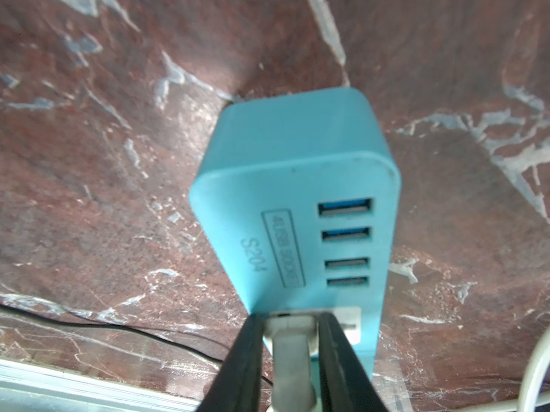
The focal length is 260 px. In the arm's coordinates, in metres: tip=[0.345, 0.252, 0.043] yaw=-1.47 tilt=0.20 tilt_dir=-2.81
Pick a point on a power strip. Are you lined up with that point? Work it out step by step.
Power strip: at (295, 192)
Going straight down, the gripper lands at: (291, 326)
Offset right in the picture ≈ 0.000 m
Offset up in the picture ≈ 0.061 m
Picture right, in the arm's axes = (cos(yaw), sin(yaw)) = (cos(-1.47), sin(-1.47)) = (0.101, -0.995)
Picture up, in the arm's axes = (-sin(yaw), cos(yaw)) = (0.995, 0.101)
Move = offset right × picture right + offset up × picture up = 0.000 × (0.101, -0.995) + 0.061 × (0.995, 0.101) = (0.061, 0.006) m
New position = tip + move = (0.345, 0.252) + (0.061, 0.006) = (0.406, 0.258) m
Distance to move = √(0.061² + 0.006²) = 0.061 m
Lined up (within 0.02 m)? 0.061 ≥ 0.02, so no
